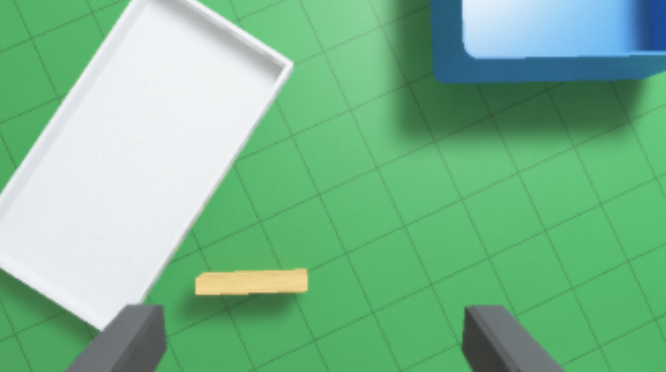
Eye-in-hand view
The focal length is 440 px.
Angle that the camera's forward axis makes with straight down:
6°
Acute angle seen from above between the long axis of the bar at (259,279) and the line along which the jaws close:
2°
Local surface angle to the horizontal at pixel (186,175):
0°
